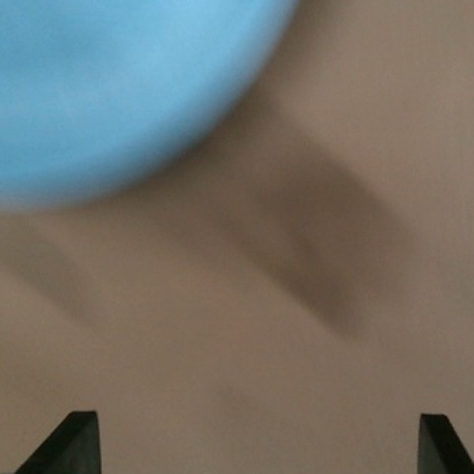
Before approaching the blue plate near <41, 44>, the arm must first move 0.07 meters left and 0.12 meters up.
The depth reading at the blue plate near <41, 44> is 0.17 meters.
